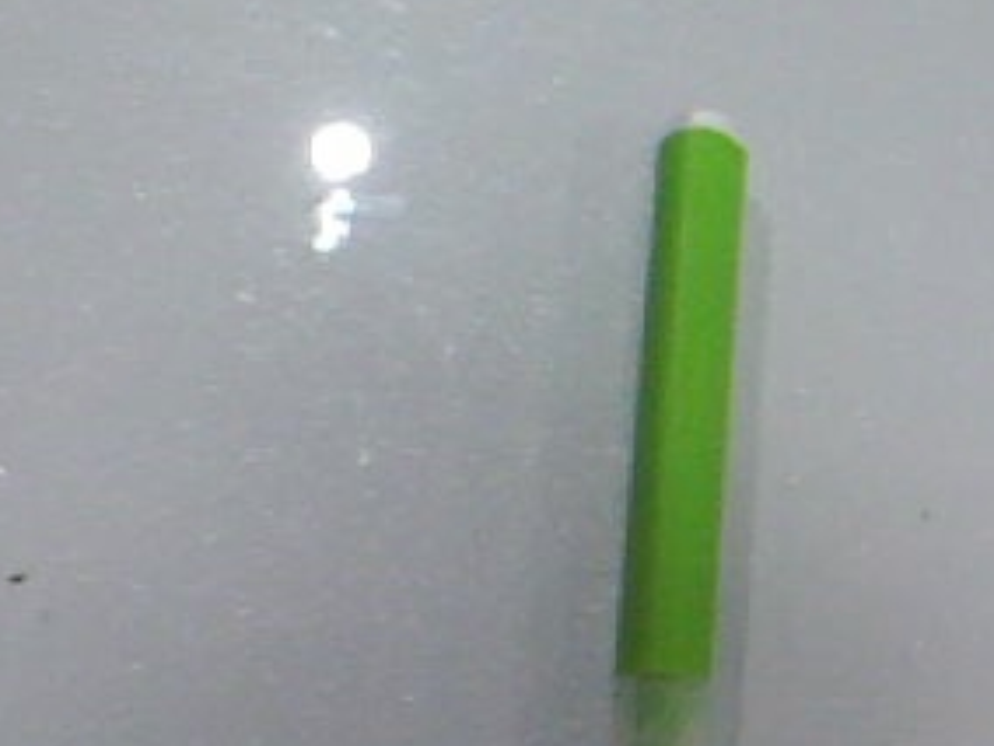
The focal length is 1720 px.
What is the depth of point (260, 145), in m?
0.313
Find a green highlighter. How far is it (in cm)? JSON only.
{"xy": [680, 457], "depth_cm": 27.9}
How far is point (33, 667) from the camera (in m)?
0.282
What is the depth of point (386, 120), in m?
0.314
